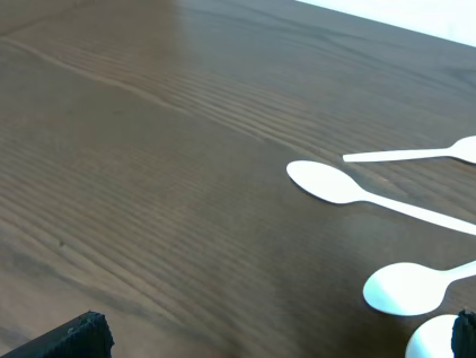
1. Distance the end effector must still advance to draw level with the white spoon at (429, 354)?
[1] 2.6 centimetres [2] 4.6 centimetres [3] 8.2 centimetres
3
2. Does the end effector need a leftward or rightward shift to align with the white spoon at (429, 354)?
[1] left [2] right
2
